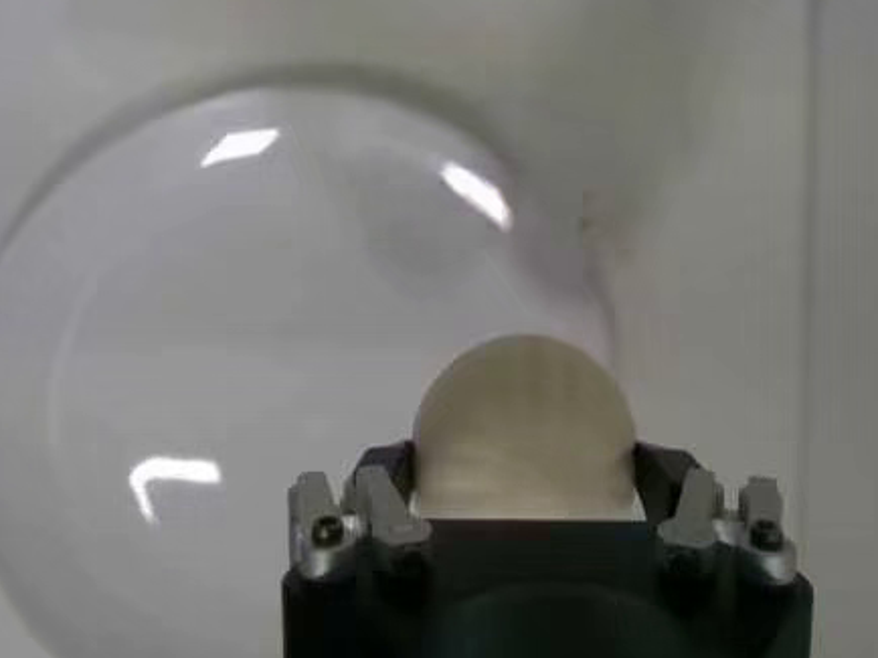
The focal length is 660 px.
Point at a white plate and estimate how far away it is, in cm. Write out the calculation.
Position in the image: (290, 243)
Endpoints: (1, 577), (472, 143)
Apparent size = sqrt((472 - 1)^2 + (577 - 143)^2) = 640 px
Physical size: about 31.5 cm
Depth = focal length * physical size / apparent size = 660 * 31.5 / 640 = 32.5 cm
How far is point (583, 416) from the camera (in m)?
0.226
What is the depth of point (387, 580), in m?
0.142
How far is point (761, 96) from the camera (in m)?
0.403
